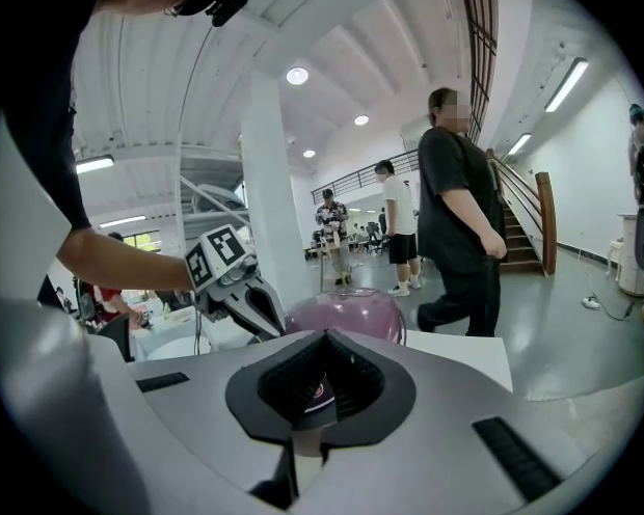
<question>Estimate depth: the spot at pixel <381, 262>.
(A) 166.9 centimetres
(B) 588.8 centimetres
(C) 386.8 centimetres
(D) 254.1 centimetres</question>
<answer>C</answer>
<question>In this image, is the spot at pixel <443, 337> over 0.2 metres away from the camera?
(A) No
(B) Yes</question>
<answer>B</answer>
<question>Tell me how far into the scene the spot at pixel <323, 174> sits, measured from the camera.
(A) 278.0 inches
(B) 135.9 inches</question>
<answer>A</answer>
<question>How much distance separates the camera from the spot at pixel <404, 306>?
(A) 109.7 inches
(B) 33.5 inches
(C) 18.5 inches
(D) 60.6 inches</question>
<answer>D</answer>
